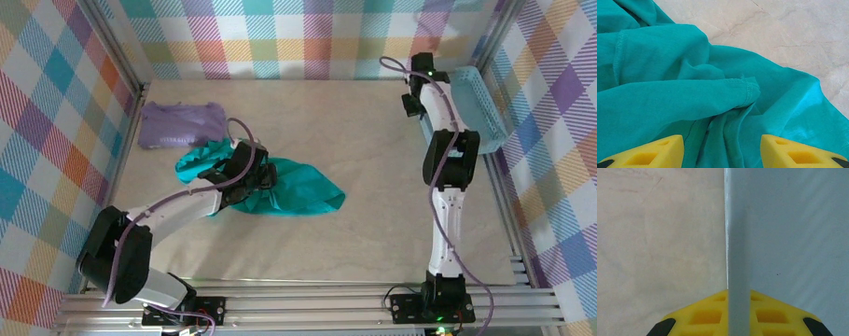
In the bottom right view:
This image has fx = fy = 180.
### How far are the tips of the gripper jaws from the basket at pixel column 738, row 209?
about 5.7cm

